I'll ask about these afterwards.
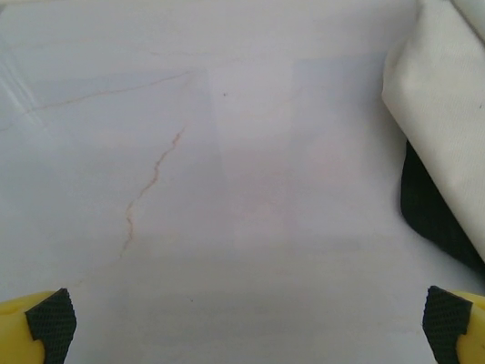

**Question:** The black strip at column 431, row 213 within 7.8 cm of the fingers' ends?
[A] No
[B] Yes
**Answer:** A

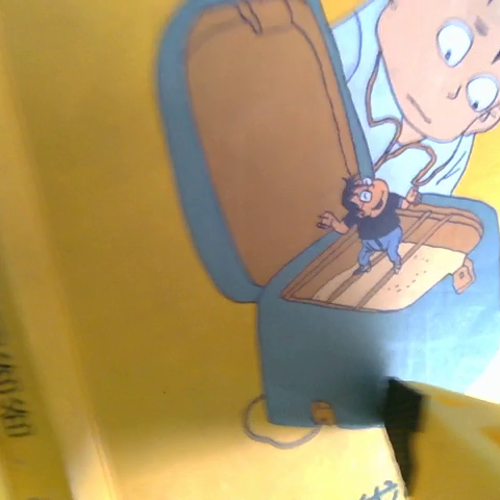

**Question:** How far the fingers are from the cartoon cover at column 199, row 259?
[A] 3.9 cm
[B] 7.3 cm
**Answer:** A

